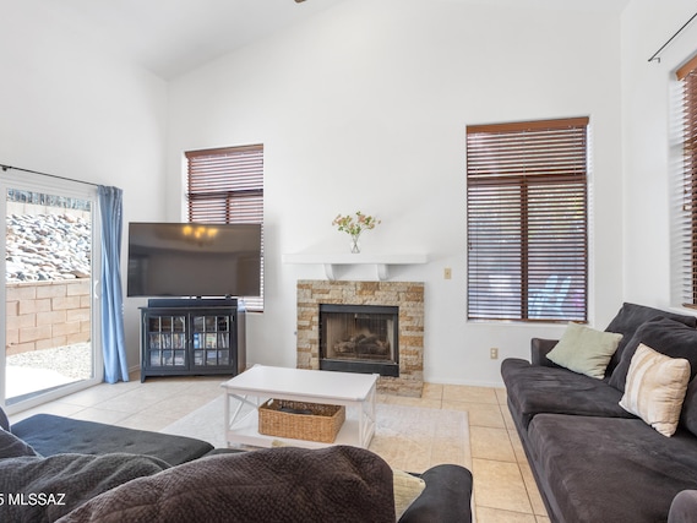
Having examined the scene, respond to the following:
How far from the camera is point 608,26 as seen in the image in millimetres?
3402

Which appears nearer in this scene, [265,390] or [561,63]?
[265,390]

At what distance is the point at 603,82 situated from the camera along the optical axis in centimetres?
341

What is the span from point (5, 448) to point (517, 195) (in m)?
3.89

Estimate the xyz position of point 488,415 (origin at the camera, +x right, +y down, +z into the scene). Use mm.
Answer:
(1141, 1260, 3020)

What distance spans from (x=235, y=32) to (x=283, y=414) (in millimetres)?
3984

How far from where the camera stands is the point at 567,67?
11.4 feet

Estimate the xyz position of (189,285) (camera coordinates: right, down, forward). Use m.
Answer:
(-1.71, 0.26, 4.01)

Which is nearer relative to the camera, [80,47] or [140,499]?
[140,499]

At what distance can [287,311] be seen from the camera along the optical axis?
4.23 metres

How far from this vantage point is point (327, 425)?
7.56 ft

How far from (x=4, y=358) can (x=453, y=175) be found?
14.0ft

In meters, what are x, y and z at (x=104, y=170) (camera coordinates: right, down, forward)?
(-2.53, -0.94, 3.88)

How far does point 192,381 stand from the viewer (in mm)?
3930

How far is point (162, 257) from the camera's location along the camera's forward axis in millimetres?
3984

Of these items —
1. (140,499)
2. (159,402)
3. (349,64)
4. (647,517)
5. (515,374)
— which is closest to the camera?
(140,499)

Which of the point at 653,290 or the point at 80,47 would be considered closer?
the point at 653,290

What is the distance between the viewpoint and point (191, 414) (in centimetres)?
307

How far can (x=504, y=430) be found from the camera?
277 cm

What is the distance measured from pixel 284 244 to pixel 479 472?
114 inches

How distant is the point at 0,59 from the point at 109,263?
1.86 metres

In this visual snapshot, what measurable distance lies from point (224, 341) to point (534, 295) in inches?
127

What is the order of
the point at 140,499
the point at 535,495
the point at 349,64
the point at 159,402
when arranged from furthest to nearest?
the point at 349,64 → the point at 159,402 → the point at 535,495 → the point at 140,499
